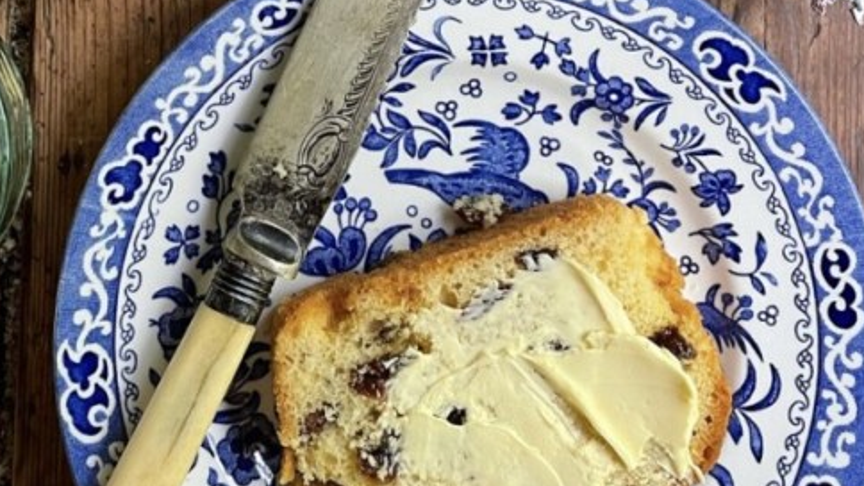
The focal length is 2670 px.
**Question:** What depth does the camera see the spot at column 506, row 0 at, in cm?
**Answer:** Approx. 58.1 cm

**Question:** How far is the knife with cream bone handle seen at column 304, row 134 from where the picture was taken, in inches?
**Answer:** Approx. 22.4 in

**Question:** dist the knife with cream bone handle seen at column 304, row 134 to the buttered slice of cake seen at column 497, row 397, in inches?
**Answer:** Approx. 2.7 in

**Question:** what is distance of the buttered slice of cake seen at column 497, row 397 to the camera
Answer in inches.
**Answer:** Approx. 22.2 in

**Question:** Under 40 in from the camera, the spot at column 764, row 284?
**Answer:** Yes

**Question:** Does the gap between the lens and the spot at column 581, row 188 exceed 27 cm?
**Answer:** Yes

